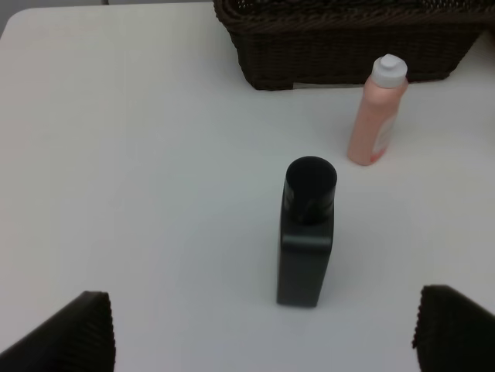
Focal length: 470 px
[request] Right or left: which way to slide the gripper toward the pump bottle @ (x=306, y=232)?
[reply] I'm going with right.
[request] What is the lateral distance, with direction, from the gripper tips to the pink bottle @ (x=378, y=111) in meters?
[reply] Maybe 0.107 meters right.
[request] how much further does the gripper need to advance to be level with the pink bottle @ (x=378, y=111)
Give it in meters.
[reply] It's 0.292 meters.
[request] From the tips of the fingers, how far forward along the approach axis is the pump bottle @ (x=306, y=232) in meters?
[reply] Estimated 0.157 meters.
